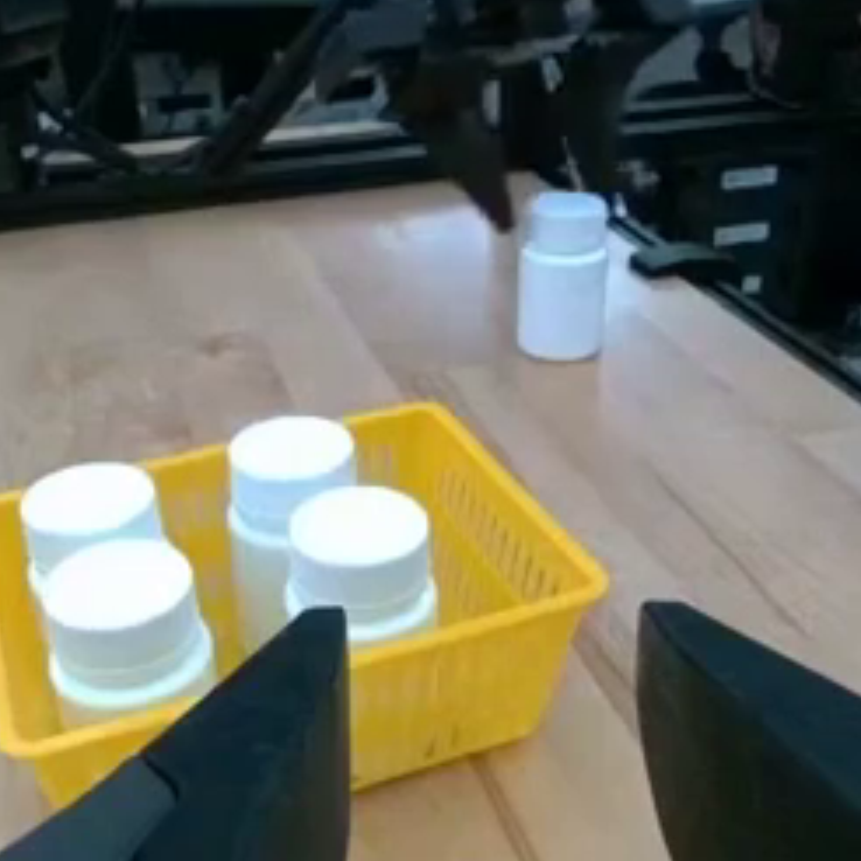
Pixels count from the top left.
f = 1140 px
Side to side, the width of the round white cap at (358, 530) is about 1.3 in.
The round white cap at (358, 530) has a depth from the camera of 10.9 in.
